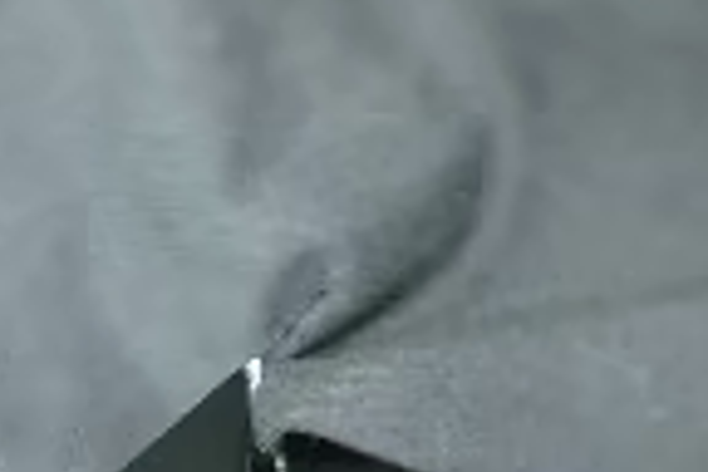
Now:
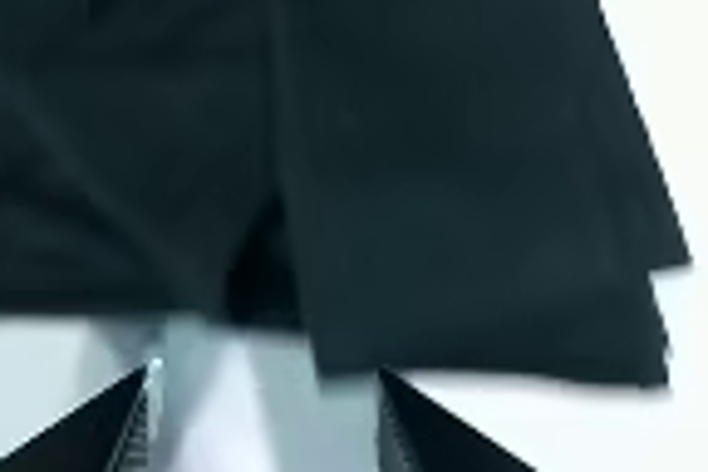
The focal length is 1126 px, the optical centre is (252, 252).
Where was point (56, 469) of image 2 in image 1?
on the gripper
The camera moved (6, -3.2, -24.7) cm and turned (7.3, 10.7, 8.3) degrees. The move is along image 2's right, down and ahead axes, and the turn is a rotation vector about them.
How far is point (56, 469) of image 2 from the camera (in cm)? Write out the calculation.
In image 1: it moves with the camera, so can't triangulate
Estimated depth ≈ 12.6 cm
